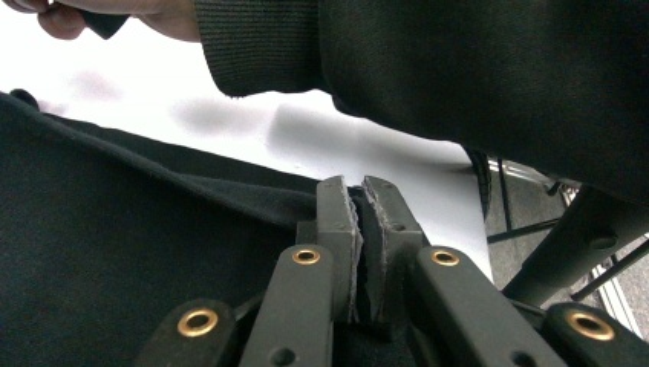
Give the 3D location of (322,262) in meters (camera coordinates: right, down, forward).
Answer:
(-0.001, 0.017, 0.071)

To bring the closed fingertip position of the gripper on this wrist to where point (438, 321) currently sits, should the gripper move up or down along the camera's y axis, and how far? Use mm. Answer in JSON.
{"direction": "down", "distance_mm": 18}

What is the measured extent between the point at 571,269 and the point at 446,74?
36.1 cm

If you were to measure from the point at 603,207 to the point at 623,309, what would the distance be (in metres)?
1.025

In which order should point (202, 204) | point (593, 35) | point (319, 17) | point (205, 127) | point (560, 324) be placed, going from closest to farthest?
point (560, 324), point (593, 35), point (319, 17), point (202, 204), point (205, 127)

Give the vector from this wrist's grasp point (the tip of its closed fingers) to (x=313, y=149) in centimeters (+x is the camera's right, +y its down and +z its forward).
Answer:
(-1.7, -3.0, 10.2)

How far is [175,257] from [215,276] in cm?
2.0

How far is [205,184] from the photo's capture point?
0.173m

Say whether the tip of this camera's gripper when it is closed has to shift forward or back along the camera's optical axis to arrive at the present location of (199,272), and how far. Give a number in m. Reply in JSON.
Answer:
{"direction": "forward", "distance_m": 0.031}

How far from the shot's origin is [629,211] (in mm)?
292

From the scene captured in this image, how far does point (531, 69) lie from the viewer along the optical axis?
108 mm

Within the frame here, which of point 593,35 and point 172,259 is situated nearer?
point 593,35

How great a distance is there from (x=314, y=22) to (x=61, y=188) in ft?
0.477

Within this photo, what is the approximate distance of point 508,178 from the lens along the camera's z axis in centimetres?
127.2

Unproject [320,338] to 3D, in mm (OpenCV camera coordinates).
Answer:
(-1, 24, 51)

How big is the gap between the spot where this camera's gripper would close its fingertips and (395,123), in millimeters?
48

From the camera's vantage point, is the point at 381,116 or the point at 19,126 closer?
the point at 381,116

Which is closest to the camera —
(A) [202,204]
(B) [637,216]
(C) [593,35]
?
(C) [593,35]

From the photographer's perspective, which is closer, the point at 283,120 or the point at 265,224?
the point at 265,224

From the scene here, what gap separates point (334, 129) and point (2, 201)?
0.181 m

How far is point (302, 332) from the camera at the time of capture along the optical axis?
5.2cm

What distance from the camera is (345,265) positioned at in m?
0.084

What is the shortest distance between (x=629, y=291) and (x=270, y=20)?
141.0 cm

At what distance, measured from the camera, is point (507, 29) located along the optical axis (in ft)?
0.343

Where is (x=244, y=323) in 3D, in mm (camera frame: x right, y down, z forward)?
(-15, 26, 61)

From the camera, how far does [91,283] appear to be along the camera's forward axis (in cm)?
13.9

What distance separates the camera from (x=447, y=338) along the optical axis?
0.185ft
